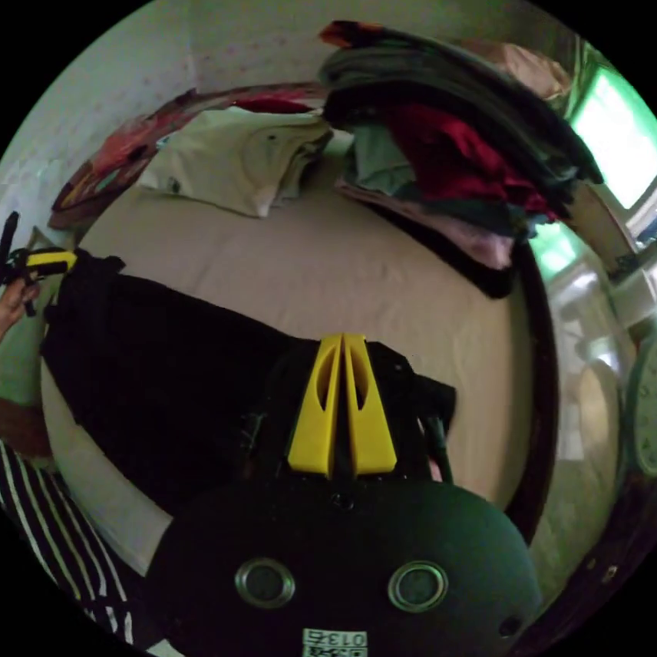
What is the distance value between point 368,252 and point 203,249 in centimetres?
31.5

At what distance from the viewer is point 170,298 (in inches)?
12.45

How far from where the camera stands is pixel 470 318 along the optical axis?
1.094 feet

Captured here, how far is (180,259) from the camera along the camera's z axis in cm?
36.2

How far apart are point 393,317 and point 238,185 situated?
0.425 metres

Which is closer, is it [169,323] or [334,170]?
[169,323]

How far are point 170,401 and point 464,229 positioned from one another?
0.581 meters

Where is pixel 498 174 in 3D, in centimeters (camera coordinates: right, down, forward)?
(22.5, -21.4, 19.3)

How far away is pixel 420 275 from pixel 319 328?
20.8 cm

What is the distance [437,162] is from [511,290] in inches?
12.25

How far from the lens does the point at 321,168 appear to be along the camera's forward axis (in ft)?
1.580

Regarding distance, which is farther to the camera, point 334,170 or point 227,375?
point 334,170

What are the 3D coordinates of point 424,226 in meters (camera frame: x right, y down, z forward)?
(0.190, -0.208, 0.382)

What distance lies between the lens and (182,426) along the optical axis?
24.6 centimetres

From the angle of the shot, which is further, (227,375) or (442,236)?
(442,236)

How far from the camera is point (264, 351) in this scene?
28.5 centimetres

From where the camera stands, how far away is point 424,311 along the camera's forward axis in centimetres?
33.3

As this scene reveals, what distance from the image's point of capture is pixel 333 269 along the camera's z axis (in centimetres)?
35.8

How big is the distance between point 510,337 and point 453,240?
0.218 metres

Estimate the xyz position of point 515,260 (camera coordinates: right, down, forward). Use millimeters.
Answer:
(421, -162, 366)

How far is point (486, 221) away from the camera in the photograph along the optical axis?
31.5cm
